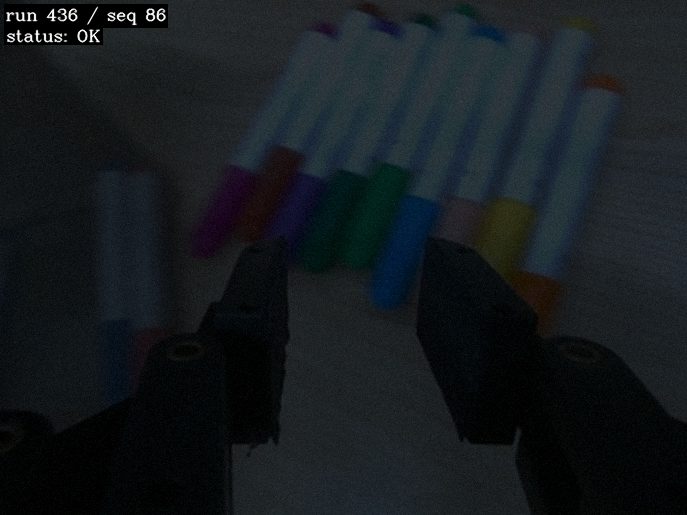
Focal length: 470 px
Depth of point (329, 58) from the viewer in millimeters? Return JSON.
{"answer_mm": 229}
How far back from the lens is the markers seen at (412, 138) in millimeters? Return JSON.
{"answer_mm": 204}
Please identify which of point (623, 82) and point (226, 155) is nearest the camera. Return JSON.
{"answer": "point (623, 82)"}
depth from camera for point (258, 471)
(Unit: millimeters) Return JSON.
{"answer_mm": 194}
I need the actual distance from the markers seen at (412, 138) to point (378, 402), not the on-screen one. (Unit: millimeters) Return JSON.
{"answer_mm": 112}
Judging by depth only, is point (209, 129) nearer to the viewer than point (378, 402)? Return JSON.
{"answer": false}
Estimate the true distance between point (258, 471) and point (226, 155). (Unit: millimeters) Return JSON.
{"answer_mm": 155}
